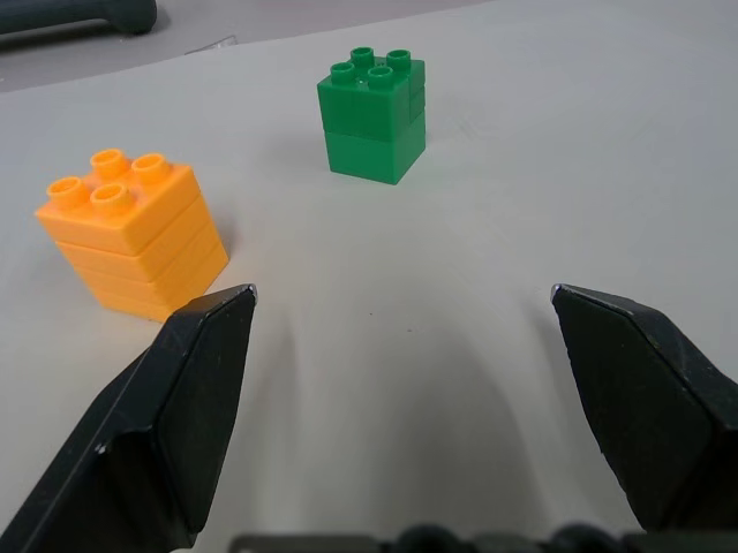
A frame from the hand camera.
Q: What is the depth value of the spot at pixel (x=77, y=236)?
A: 12.3 cm.
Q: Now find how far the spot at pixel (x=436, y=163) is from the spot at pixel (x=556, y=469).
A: About 13.5 cm.
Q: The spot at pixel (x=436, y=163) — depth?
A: Close to 19.7 cm.
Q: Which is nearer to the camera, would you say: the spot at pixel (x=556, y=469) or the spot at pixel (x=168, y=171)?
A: The spot at pixel (x=556, y=469).
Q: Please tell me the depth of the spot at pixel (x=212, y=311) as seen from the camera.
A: 8.0 cm or so.
